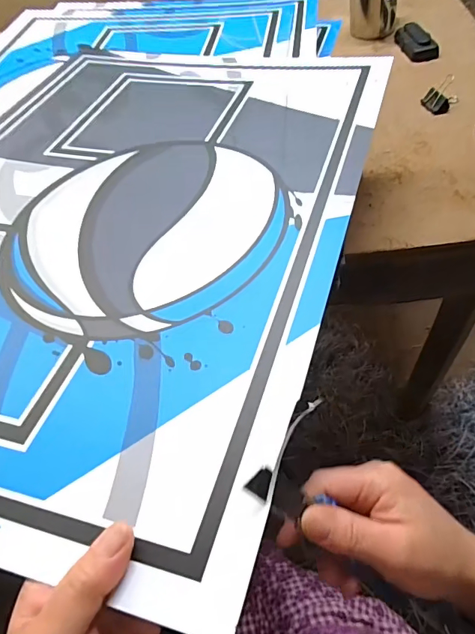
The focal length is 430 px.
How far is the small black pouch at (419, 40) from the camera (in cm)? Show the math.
Edges: (402, 26), (431, 60)
Actual span ≈ 8.1 cm
Span in pixels = sqrt((431 - 402)^2 + (60 - 26)^2) = 45 px
Distance from the camera = focal length * actual span / span in pixels = 430 * 8.1 / 45 = 77.4 cm
